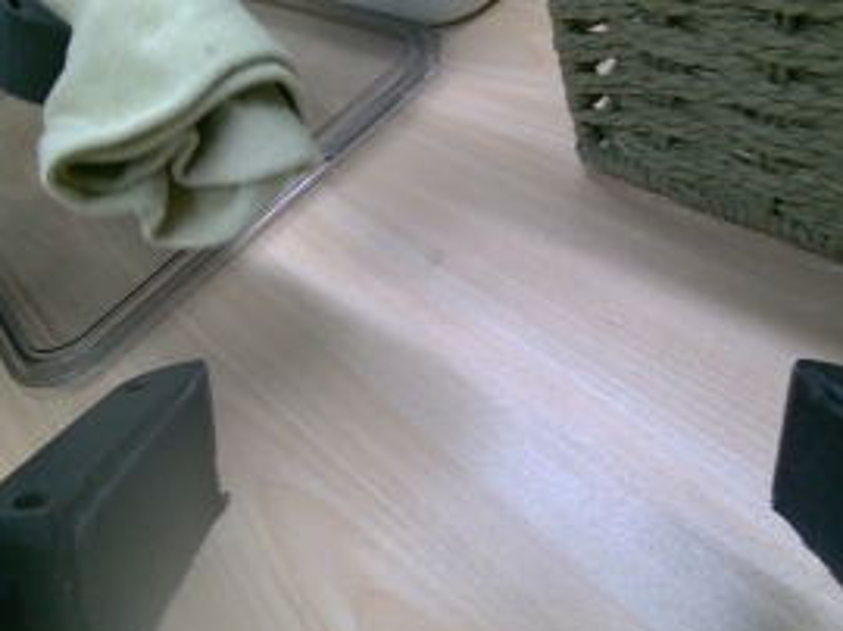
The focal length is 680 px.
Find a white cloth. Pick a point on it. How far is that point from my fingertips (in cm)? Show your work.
Where the fingertips would meet: at (489, 387), depth ≈ 11.2 cm
White cloth: at (176, 145), depth ≈ 14.1 cm
Forward = object depth − fingertip depth = 14.1 − 11.2 = 2.9 cm
Right of the fingertips ≈ -6.3 cm
Down from the fingertips ≈ -4.9 cm
Distance = √(forward² + right² + down²) = √(2.9² + (-6.3)² + (-4.9)²) = 8.5 cm
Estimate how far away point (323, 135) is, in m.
0.253
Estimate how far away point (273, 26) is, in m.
0.336
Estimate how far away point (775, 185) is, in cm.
15.5
